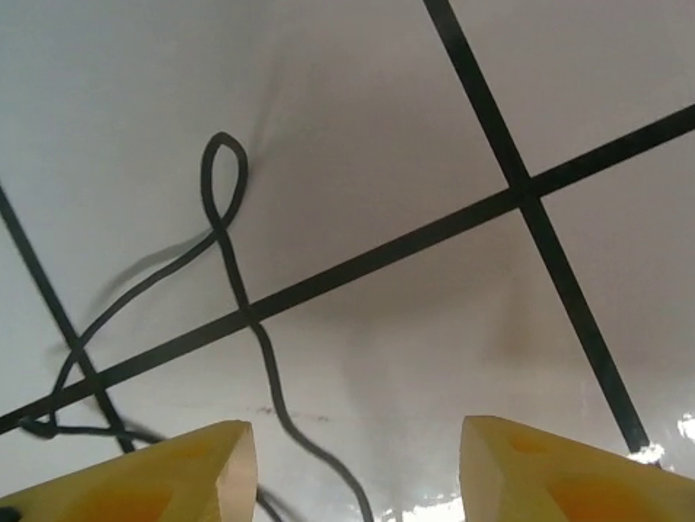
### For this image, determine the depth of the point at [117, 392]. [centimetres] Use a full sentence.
The point at [117, 392] has a depth from the camera of 12.8cm.

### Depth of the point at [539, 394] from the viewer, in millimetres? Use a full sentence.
The estimated depth of the point at [539, 394] from the camera is 110mm.

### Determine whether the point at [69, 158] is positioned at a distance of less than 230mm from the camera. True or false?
True

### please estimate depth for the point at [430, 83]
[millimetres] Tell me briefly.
The camera is separated from the point at [430, 83] by 102mm.

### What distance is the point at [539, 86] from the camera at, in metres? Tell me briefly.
Measured from the camera, the point at [539, 86] is 0.099m away.

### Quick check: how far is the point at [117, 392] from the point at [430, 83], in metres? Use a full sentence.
In the real scene, the point at [117, 392] and the point at [430, 83] are separated by 0.093m, point to point.

